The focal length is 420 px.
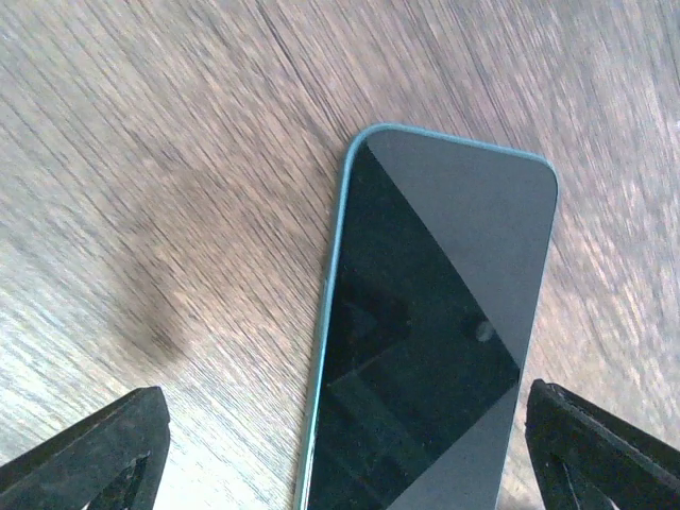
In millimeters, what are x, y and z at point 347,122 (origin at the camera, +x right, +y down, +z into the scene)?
(1, -37, 112)

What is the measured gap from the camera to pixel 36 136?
0.092 meters

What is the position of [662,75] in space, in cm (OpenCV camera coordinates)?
(11.1, -6.4, 14.4)

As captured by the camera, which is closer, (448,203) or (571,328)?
(448,203)

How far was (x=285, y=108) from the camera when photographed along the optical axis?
0.107m

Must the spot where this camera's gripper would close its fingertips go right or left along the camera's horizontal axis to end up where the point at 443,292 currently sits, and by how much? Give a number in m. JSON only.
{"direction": "right", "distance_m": 0.029}

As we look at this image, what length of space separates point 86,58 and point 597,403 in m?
0.202

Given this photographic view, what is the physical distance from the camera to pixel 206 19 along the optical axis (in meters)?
0.097

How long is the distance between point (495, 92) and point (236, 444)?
13.0 centimetres

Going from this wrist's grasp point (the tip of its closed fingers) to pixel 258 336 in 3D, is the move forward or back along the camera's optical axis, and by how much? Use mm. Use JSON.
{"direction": "forward", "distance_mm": 21}

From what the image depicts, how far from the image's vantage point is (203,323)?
11.1cm

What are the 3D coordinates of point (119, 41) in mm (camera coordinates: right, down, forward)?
(-51, -49, 93)

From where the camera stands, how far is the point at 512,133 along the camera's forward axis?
130mm

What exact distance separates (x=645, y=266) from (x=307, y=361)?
0.134 m

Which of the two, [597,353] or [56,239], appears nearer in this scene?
[56,239]

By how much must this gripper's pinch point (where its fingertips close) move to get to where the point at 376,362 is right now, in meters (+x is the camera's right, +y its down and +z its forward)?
(0.009, -0.004, 0.026)

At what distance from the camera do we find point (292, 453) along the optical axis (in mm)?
126

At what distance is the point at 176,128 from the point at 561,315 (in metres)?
0.139

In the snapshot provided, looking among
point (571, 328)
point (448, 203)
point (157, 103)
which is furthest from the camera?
point (571, 328)

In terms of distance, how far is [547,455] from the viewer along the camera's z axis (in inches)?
3.33

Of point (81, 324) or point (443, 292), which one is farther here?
point (443, 292)

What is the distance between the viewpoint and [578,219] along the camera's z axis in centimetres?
14.4

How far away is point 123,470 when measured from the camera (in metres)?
0.080

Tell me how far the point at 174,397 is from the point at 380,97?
0.099 metres

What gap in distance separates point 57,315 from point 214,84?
2.66 inches

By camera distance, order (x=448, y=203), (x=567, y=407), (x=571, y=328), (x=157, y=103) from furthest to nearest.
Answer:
(x=571, y=328)
(x=448, y=203)
(x=157, y=103)
(x=567, y=407)

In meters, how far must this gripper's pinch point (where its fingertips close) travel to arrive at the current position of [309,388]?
0.030
